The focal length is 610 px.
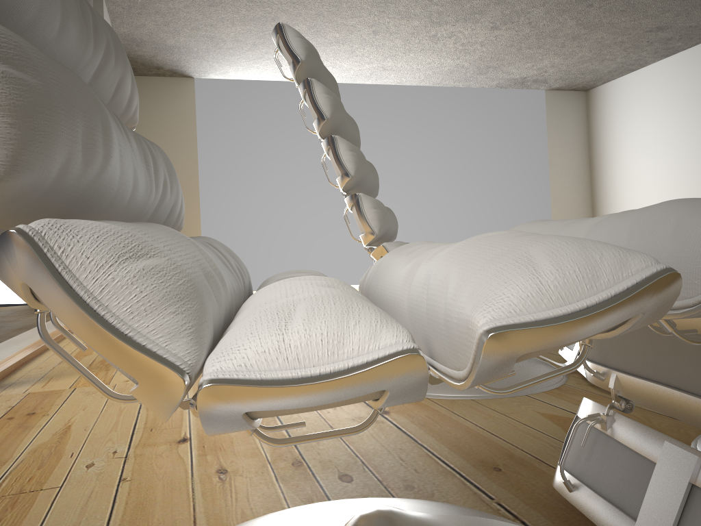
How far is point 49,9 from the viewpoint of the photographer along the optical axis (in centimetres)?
50

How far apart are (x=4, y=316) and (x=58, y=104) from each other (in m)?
2.13

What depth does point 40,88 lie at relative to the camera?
1.15 ft

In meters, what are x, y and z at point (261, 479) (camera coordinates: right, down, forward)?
(-0.15, 0.39, 1.01)

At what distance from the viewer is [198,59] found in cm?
624

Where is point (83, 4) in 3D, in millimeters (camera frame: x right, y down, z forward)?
(-263, -237, 598)

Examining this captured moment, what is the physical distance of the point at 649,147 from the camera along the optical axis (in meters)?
7.26

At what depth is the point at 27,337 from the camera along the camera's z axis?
8.17 ft

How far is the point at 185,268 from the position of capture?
37cm

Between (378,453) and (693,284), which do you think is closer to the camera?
(693,284)

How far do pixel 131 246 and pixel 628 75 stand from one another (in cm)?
832

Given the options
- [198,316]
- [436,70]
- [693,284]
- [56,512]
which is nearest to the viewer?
[198,316]

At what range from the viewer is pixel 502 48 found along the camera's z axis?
6373 mm

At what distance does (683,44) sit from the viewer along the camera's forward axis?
650 cm

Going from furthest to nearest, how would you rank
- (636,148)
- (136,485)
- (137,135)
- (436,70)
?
(636,148) > (436,70) > (136,485) > (137,135)

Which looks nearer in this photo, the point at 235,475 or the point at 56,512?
the point at 56,512

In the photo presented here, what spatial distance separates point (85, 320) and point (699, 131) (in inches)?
295

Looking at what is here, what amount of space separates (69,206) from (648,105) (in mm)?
7966

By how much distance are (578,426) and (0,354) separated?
79.0 inches

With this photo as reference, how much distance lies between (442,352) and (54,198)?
10.9 inches

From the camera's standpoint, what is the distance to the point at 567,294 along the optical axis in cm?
34

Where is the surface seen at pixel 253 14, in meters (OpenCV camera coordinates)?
(-0.82, -1.96, 5.16)
